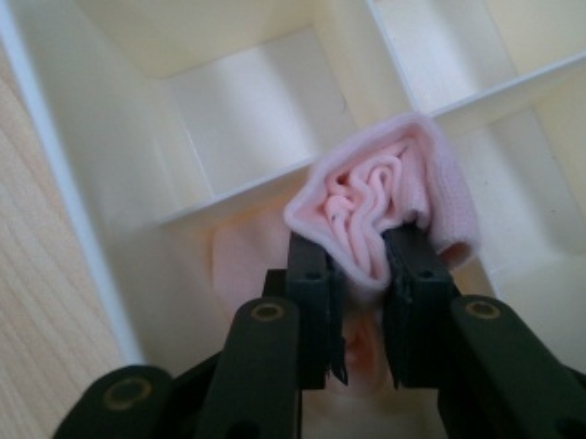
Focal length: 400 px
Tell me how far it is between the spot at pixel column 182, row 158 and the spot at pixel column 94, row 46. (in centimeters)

4.5

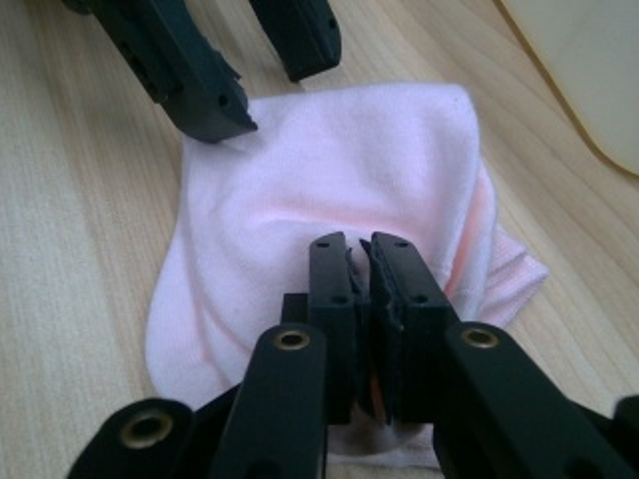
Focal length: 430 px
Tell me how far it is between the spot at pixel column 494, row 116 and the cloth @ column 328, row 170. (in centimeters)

8.6

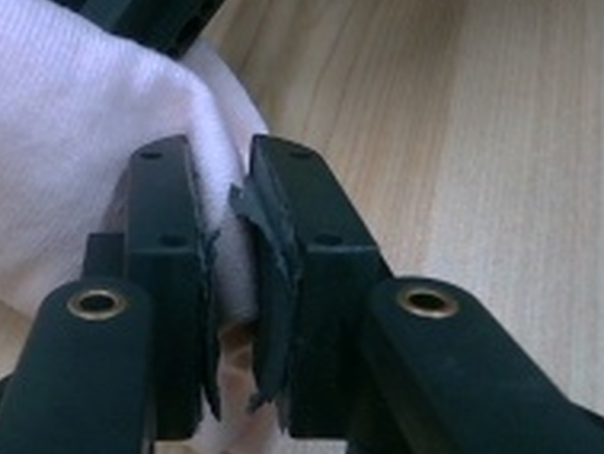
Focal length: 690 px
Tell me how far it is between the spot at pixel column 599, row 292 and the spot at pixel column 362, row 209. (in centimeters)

4.5

